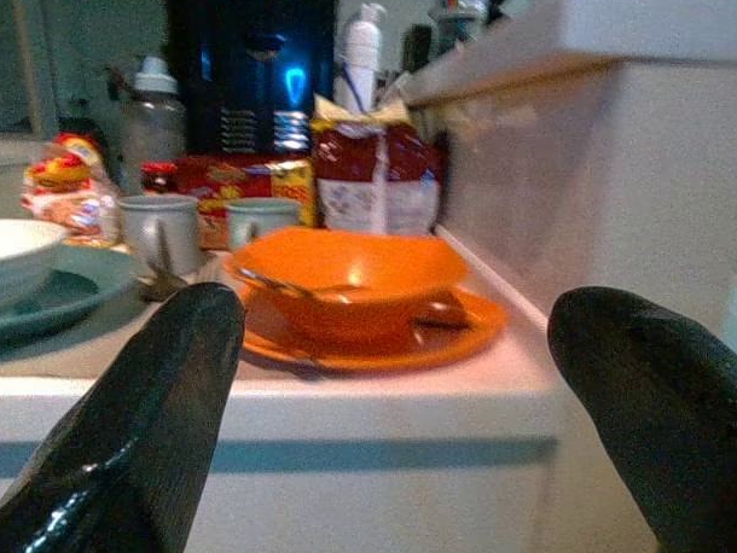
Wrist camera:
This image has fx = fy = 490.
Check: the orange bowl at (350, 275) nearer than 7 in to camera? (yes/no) no
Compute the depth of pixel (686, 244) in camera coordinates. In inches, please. 10.9 in or so.
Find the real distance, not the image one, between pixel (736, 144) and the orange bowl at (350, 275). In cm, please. About 28.6 cm, straight-line.
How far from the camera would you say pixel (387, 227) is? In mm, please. Somewhere near 616 mm.
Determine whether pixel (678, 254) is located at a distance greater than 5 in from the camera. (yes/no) yes
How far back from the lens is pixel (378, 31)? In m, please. Depth: 0.797 m.
